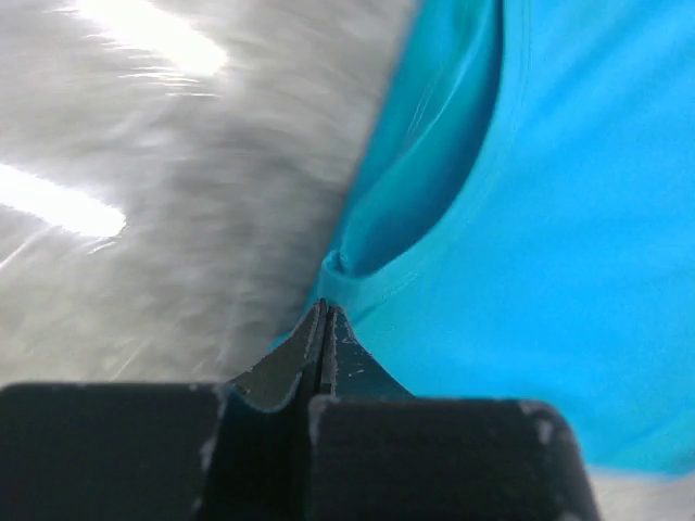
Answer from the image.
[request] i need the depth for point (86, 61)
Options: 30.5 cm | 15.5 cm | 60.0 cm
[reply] 15.5 cm
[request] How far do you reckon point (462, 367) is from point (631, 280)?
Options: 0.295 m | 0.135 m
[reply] 0.135 m
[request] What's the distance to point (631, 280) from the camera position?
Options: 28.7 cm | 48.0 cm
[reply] 28.7 cm
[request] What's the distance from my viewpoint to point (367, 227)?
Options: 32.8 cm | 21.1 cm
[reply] 21.1 cm
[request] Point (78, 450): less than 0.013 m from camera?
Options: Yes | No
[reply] No
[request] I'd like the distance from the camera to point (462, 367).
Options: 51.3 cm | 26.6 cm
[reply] 26.6 cm
